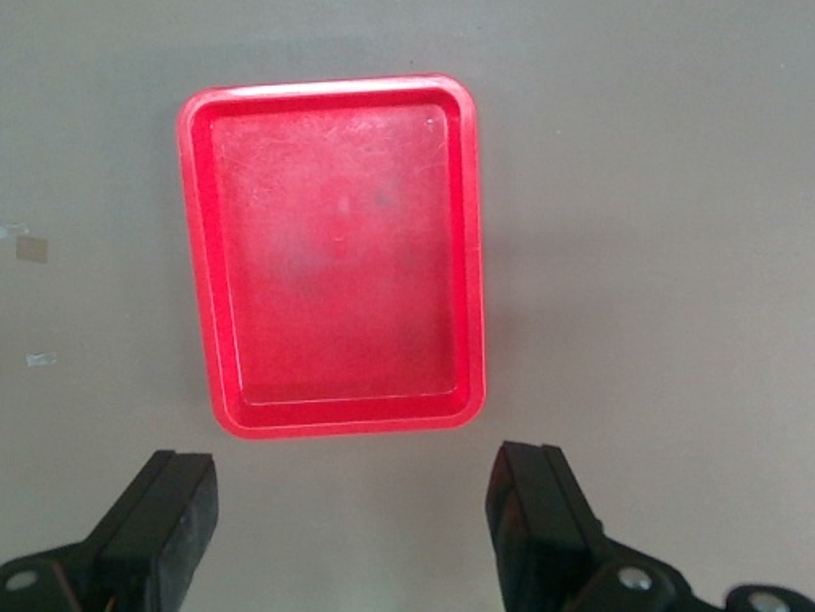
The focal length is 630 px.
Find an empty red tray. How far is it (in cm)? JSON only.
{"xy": [217, 357], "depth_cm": 59.5}
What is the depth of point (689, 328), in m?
0.62
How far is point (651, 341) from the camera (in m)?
0.62
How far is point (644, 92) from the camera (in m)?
0.57
